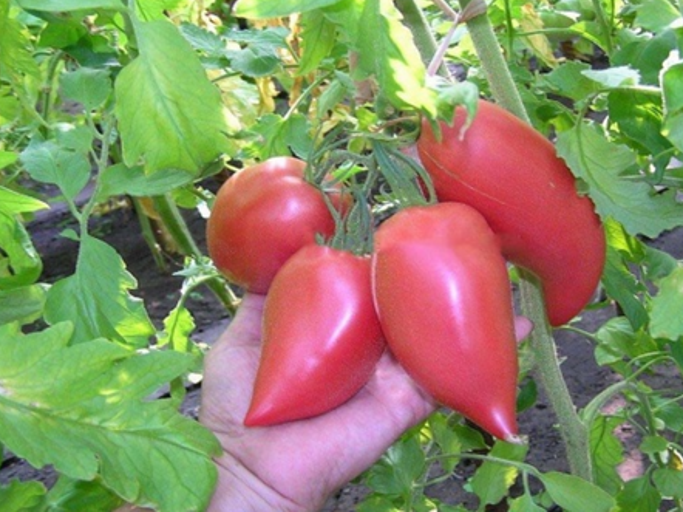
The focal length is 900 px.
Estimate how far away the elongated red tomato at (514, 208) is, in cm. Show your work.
Edge pixels: (422, 121), (587, 304)
Real size ≈ 16.6 cm
Size in the image = √((587 - 422)² + (304 - 121)²) = 246 px
Distance = focal length × real size / size in the image = 900 × 16.6 / 246 = 60.7 cm
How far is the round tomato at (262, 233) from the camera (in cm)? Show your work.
Edge pixels: (217, 268), (312, 184)
Real size ≈ 9.6 cm
Size in the image = √((312 - 217)² + (268 - 184)²) = 127 px
Distance = focal length × real size / size in the image = 900 × 9.6 / 127 = 68.0 cm
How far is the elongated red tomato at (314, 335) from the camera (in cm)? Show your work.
Edge pixels: (315, 244), (283, 423)
Real size ≈ 12.5 cm
Size in the image = √((315 - 283)² + (423 - 244)²) = 182 px
Distance = focal length × real size / size in the image = 900 × 12.5 / 182 = 61.8 cm
